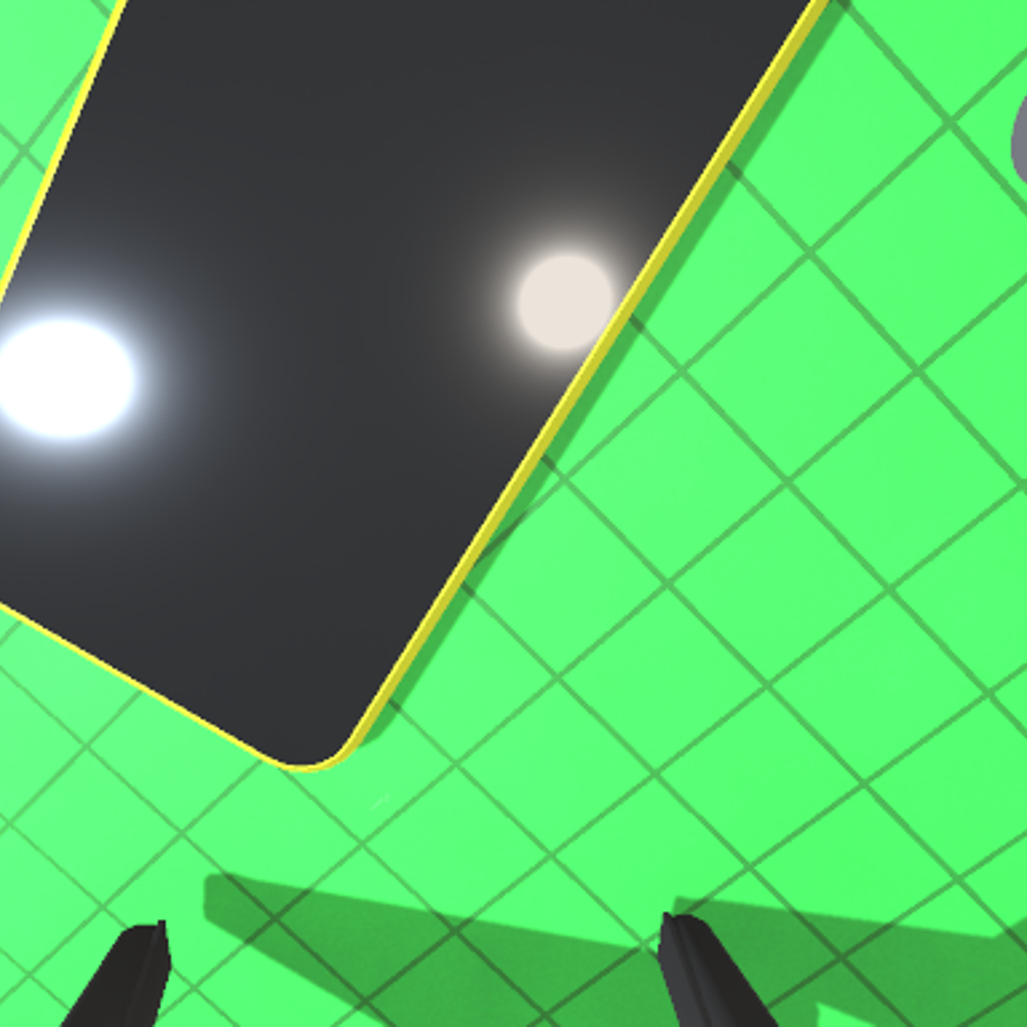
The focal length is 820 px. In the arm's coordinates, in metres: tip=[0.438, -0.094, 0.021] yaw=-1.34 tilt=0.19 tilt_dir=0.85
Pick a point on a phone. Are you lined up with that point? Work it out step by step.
Phone: at (319, 327)
Where the gripper would land: (418, 905)
Gap right in the image ≈ -0.011 m
Gap up in the image ≈ 0.092 m
Image right, in the arm's axes = (cos(yaw), sin(yaw)) = (cos(-1.34), sin(-1.34)) = (0.229, -0.973)
Image up, in the arm's axes = (-sin(yaw), cos(yaw)) = (0.973, 0.229)
Move = gap right × image right + gap up × image up = -0.011 × (0.229, -0.973) + 0.092 × (0.973, 0.229) = (0.087, 0.032) m
Target = tip + move = (0.438, -0.094) + (0.087, 0.032) = (0.525, -0.062) m
Length of the move = √(0.087² + 0.032²) = 0.093 m
Lined up (within 0.02 m)? 0.093 ≥ 0.02, so no
